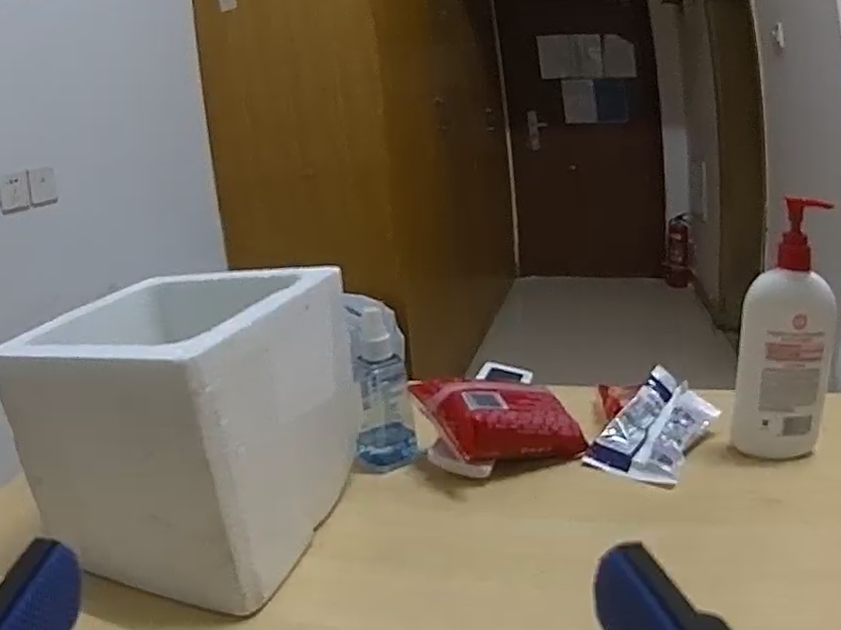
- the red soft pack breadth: 0.06 m
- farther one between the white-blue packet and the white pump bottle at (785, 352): the white-blue packet
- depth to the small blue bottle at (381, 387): 0.46 m
